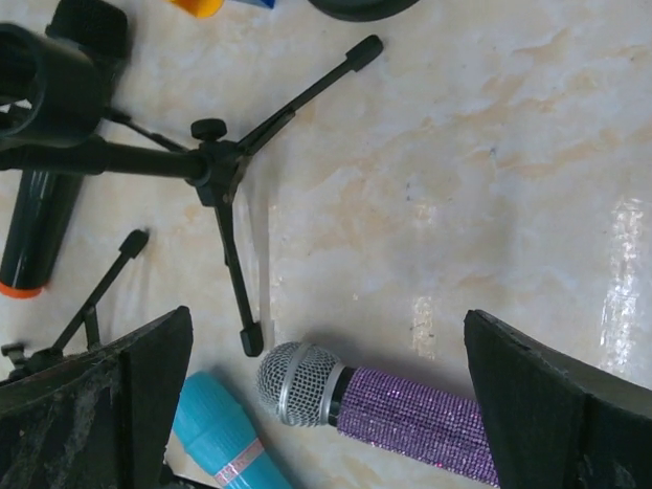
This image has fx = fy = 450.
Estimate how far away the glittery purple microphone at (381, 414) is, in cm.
24.4
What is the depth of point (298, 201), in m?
0.295
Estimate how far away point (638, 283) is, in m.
0.230
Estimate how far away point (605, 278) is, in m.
0.235
